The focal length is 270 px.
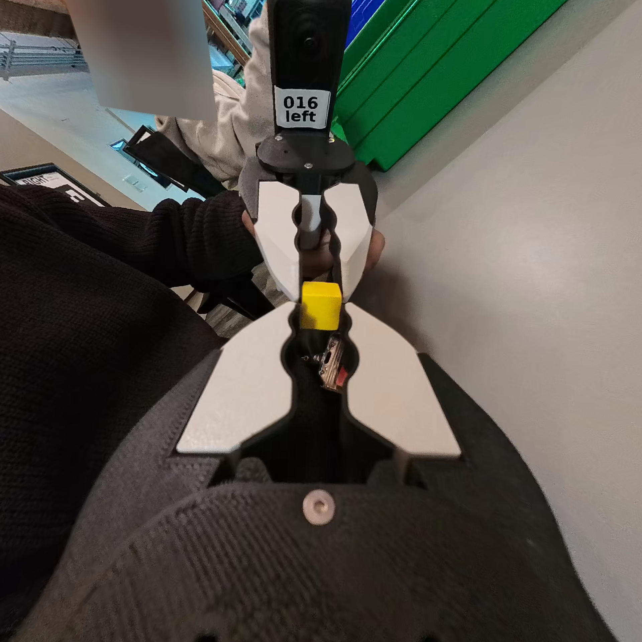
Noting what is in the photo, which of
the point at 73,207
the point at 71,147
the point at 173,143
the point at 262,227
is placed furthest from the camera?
the point at 71,147

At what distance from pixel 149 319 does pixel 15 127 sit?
4420 millimetres

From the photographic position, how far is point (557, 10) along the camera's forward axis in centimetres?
26.0

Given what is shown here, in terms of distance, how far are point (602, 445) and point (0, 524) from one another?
0.29 meters

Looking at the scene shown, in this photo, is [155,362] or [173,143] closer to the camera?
[155,362]

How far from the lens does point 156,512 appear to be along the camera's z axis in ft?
0.17

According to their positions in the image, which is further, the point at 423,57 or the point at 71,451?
the point at 423,57

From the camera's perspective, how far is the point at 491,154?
0.22m

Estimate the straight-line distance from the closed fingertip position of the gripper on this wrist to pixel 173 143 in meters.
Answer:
1.25

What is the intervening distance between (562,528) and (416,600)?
101mm

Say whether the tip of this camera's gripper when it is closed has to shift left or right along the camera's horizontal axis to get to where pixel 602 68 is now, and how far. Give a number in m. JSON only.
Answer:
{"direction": "right", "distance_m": 0.198}

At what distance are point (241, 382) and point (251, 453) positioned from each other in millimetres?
23

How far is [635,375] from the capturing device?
0.345 feet

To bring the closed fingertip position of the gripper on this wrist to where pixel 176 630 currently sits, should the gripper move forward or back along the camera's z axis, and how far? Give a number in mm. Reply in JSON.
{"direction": "back", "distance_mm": 109}

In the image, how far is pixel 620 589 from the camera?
85 millimetres

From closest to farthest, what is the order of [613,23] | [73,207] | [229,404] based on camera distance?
[229,404]
[613,23]
[73,207]

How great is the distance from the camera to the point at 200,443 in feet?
0.21

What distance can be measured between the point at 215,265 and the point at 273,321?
1.062 ft

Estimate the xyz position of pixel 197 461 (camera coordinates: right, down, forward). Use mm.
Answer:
(-28, 32, 62)

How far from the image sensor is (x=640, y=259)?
4.81 inches

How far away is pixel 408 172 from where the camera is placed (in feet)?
0.99

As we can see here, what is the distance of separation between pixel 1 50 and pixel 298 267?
16.716 feet

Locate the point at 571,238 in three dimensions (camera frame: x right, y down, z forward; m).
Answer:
(0.137, -0.045, 0.147)

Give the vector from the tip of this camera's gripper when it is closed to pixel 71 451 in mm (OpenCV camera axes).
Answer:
(-164, 93, 32)

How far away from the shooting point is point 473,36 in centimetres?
25.9

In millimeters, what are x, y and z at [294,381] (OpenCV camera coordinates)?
(-8, 19, 83)

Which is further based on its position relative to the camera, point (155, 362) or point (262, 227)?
point (155, 362)
